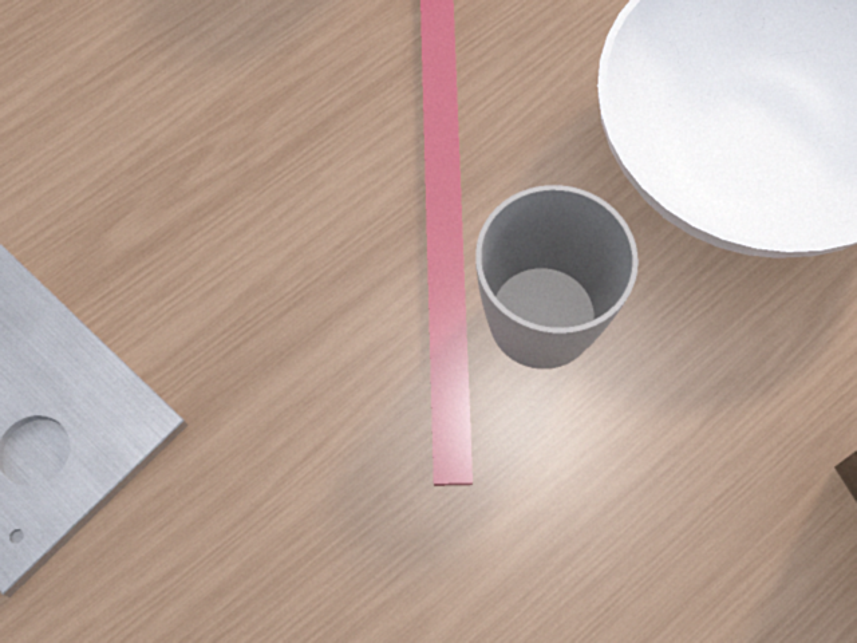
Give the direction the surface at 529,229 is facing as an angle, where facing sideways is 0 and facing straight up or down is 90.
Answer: 7°
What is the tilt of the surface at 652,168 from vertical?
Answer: 54°
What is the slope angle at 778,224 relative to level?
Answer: 30°
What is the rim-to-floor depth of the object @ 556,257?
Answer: 5.7 cm
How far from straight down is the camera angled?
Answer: 21°
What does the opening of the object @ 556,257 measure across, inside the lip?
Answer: 5.5 cm
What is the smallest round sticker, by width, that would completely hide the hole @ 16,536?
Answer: 0.6 cm
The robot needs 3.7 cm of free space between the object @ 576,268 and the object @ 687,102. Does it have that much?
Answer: no
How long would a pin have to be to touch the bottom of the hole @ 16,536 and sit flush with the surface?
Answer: 0.3 cm
